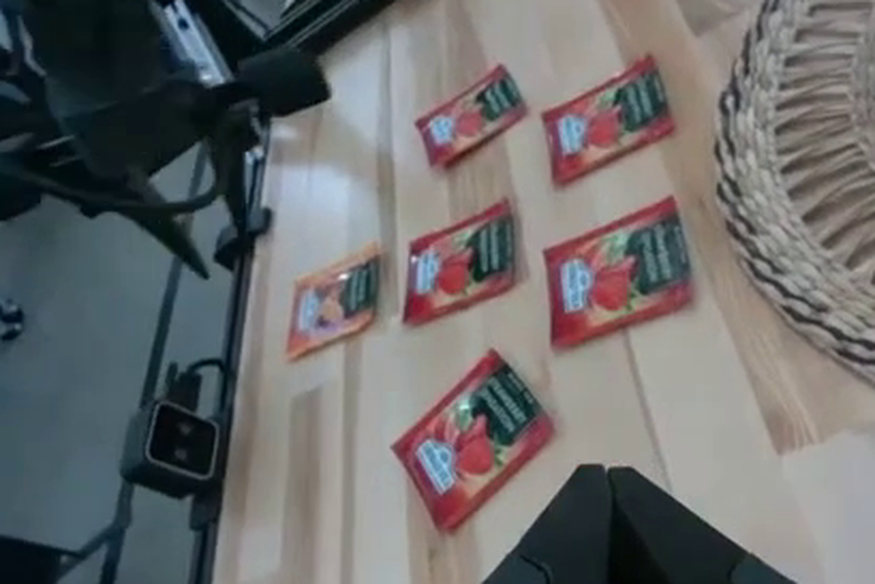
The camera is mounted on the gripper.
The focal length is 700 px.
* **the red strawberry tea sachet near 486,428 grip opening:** 7.3 cm
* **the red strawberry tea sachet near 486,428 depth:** 34.0 cm
